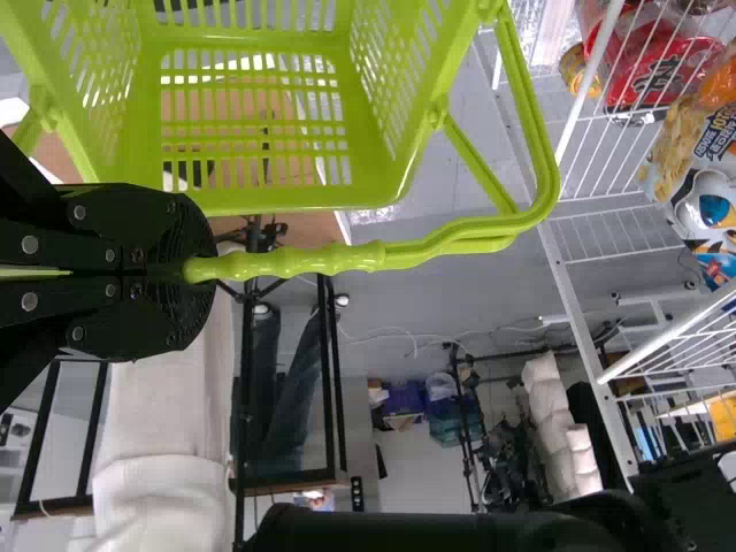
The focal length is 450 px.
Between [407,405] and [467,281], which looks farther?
[407,405]

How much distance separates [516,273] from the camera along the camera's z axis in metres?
2.32

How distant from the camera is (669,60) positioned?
0.54 metres

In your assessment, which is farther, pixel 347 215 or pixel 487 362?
pixel 487 362

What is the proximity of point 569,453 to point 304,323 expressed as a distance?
172.7 centimetres

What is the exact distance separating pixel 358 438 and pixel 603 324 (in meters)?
1.86

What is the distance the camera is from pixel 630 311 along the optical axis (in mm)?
2781

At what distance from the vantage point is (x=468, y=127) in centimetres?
137.6

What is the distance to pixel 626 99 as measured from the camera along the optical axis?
0.58m

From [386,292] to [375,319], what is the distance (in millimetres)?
298

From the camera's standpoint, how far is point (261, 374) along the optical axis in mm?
2066

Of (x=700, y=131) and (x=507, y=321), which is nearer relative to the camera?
(x=700, y=131)

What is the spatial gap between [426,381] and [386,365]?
0.45m

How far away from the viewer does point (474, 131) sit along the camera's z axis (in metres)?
1.40

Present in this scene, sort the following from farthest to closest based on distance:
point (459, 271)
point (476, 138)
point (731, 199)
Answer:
point (459, 271), point (476, 138), point (731, 199)

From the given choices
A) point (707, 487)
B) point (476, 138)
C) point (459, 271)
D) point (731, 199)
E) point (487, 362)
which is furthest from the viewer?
point (487, 362)

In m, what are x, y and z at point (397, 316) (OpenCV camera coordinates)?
(0.172, 0.259, 2.590)

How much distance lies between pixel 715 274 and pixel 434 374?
2977 millimetres

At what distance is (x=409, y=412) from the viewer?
11.634 feet

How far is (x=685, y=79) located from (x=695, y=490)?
50.7 cm

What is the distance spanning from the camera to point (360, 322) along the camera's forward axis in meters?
2.62

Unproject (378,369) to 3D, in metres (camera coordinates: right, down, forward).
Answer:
(0.085, 0.710, 3.269)

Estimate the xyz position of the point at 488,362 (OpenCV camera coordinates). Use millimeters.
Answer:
(876, 662, 3272)
